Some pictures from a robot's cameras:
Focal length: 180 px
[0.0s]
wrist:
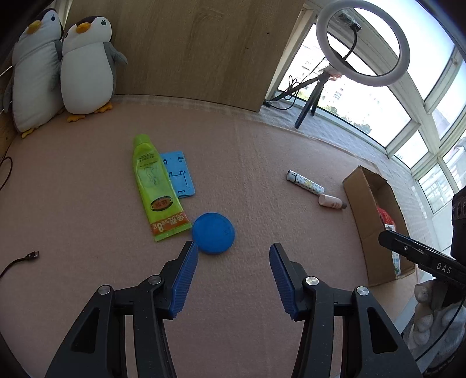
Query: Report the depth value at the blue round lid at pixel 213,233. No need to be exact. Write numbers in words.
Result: Two hundred one millimetres
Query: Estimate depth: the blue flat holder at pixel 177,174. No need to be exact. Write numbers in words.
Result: Two hundred thirty-seven millimetres
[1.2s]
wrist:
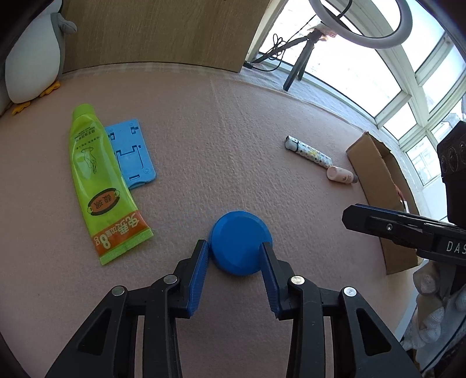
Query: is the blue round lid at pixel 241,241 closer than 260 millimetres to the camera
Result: Yep
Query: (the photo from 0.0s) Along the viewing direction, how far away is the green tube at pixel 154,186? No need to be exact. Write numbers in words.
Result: Two hundred nine millimetres
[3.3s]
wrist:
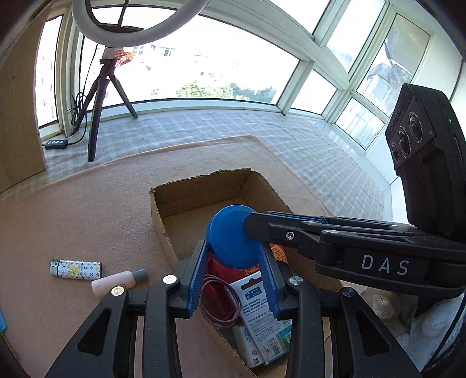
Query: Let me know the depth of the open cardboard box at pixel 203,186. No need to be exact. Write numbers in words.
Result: Two hundred fifty-three millimetres
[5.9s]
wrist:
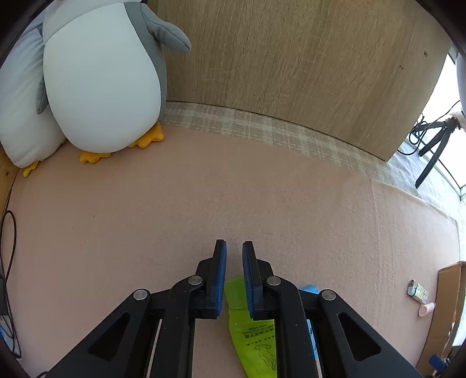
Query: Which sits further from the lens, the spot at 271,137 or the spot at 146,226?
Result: The spot at 271,137
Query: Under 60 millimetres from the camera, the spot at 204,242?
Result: Nope
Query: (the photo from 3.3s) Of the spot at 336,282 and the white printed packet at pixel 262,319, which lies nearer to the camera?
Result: The white printed packet at pixel 262,319
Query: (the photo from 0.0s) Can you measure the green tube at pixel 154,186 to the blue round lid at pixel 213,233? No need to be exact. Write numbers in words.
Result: Ninety-four millimetres
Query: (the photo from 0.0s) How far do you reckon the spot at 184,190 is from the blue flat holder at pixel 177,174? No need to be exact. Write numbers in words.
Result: Twenty-five millimetres
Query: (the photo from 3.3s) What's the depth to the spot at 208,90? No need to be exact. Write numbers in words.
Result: Five hundred forty-five millimetres
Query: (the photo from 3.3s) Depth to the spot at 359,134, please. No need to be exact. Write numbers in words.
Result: One thousand one hundred eighty millimetres
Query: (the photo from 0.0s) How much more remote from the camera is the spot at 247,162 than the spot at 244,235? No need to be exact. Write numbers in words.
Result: Seventy-four millimetres
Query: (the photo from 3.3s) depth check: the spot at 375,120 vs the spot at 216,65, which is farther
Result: The spot at 375,120
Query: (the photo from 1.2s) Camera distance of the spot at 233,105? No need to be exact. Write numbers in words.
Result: Two hundred thirty-two millimetres
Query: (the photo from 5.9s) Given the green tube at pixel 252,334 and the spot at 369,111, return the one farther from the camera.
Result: The spot at 369,111
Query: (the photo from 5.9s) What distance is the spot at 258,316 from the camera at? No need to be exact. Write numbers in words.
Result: Sixty-six millimetres
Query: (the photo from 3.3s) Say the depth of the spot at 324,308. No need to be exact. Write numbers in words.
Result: Sixty-one millimetres
